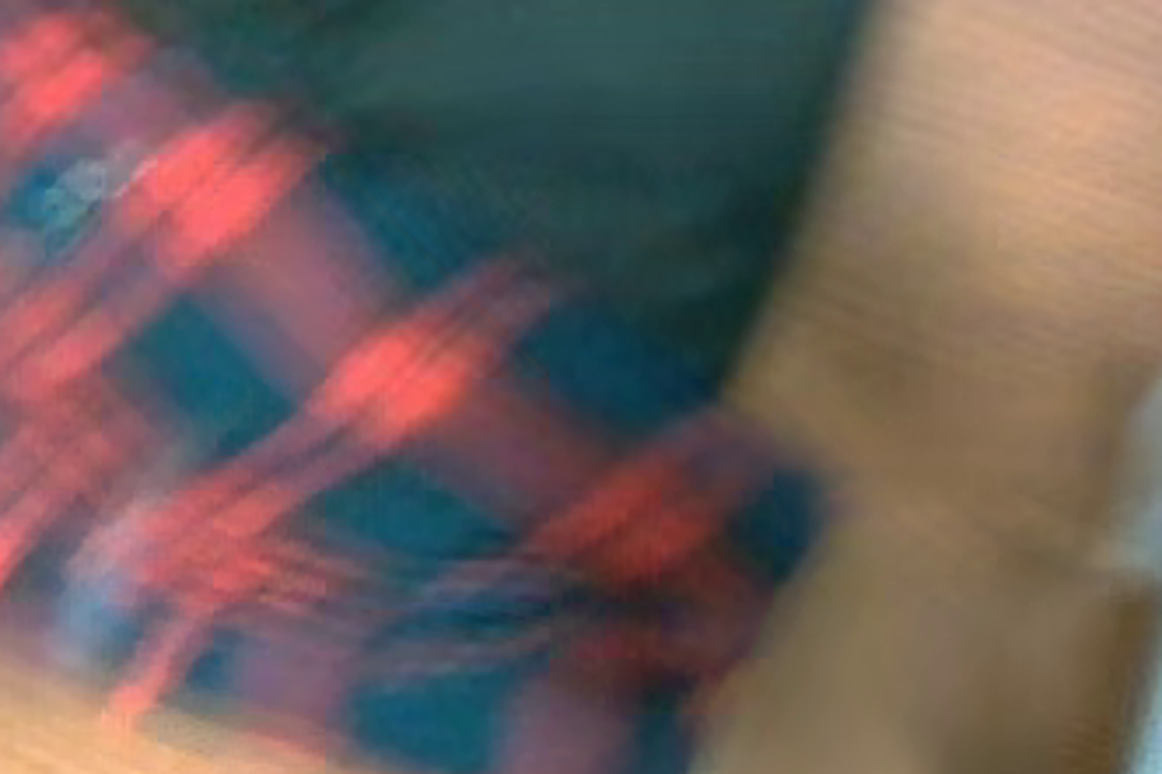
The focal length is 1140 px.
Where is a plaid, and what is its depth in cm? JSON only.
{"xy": [236, 439], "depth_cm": 33.0}
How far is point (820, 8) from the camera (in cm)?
36.5
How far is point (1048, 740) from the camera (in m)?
0.342
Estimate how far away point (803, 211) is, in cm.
39.4
